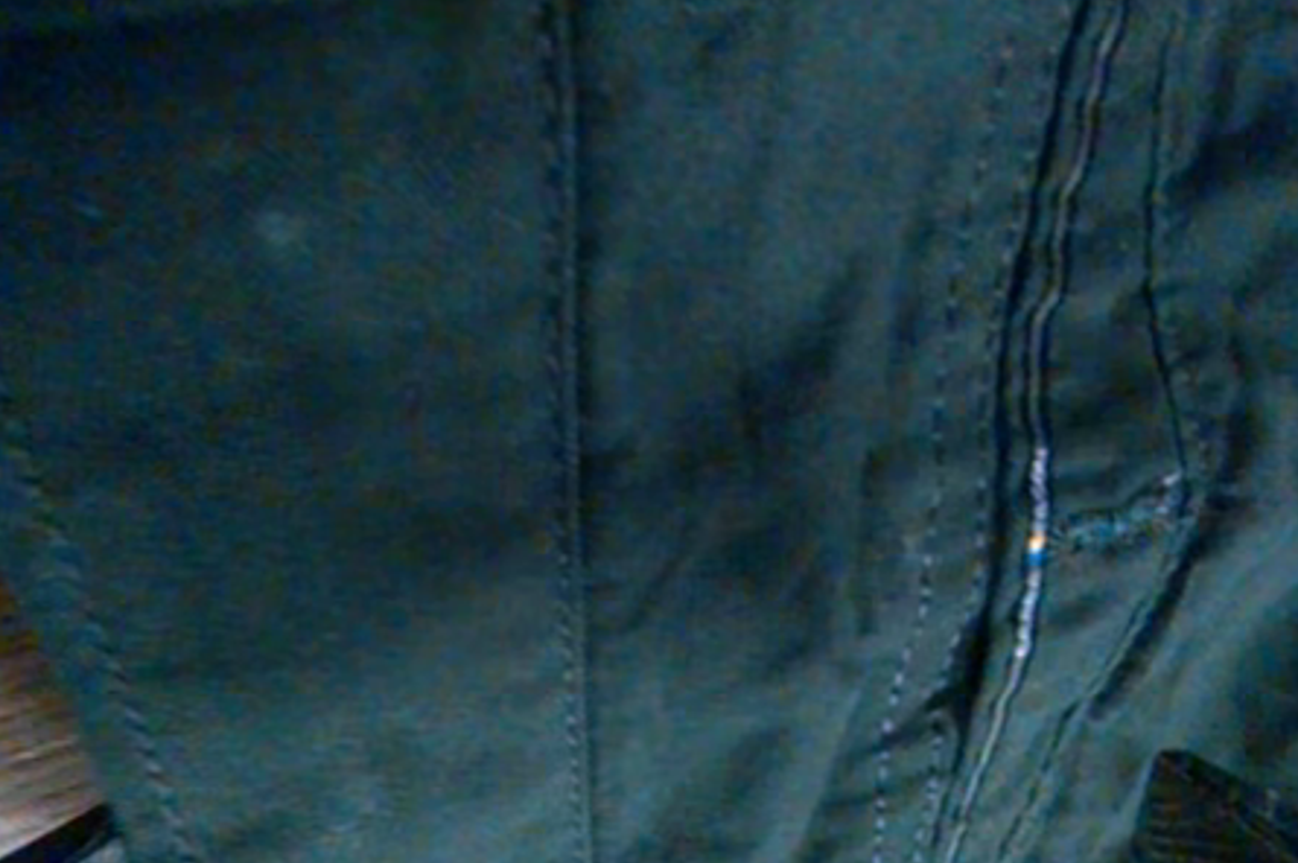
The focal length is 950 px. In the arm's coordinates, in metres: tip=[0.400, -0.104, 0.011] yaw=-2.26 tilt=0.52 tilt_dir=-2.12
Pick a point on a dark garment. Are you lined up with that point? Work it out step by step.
Dark garment: pixel (739, 400)
Going straight down, the gripper lands at: (602, 713)
Error right in the image ≈ 0.020 m
Error up in the image ≈ 0.033 m
Image right, in the arm's axes = (cos(yaw), sin(yaw)) = (cos(-2.26), sin(-2.26)) = (-0.636, -0.772)
Image up, in the arm's axes = (-sin(yaw), cos(yaw)) = (0.772, -0.636)
Move = error right × image right + error up × image up = 0.020 × (-0.636, -0.772) + 0.033 × (0.772, -0.636) = (0.013, -0.036) m
Goal = tip + move = (0.400, -0.104) + (0.013, -0.036) = (0.413, -0.140) m
Distance to move = √(0.013² + (-0.036)²) = 0.038 m
Lined up (within 0.02 m)? 0.038 ≥ 0.02, so no
